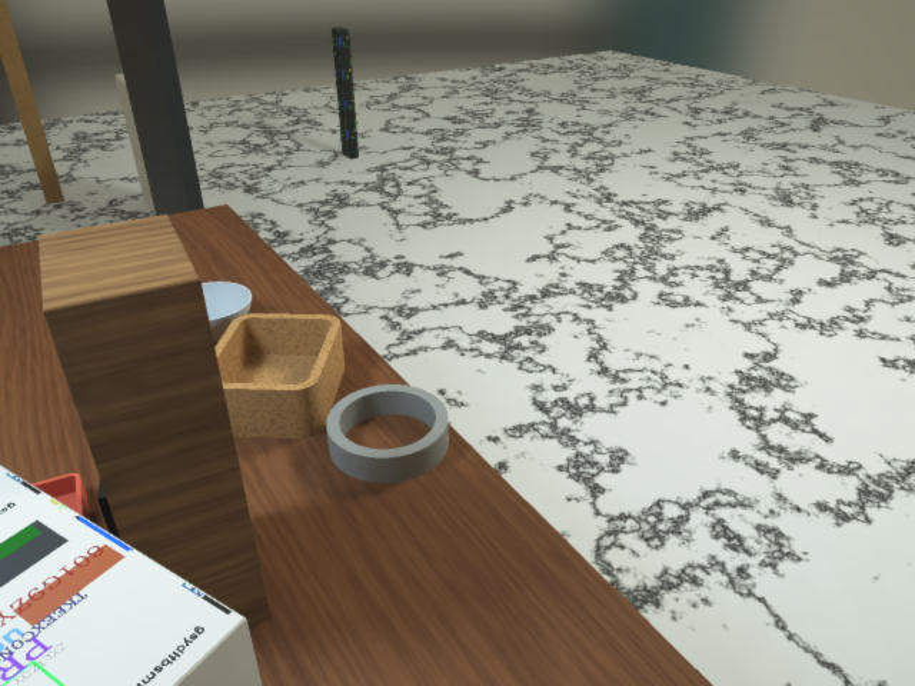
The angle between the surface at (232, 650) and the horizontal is 90°.
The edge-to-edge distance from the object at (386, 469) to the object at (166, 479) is 85 mm.
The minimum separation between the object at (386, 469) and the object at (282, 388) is 11 mm.
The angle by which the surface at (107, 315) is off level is 90°.
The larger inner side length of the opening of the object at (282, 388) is 106 mm.
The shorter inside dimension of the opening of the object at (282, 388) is 83 mm.
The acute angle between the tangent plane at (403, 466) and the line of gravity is 0°.
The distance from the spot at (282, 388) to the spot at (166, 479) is 207 mm.
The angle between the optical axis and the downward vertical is 59°.
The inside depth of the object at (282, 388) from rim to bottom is 40 mm.
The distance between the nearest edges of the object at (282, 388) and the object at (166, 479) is 94 mm.
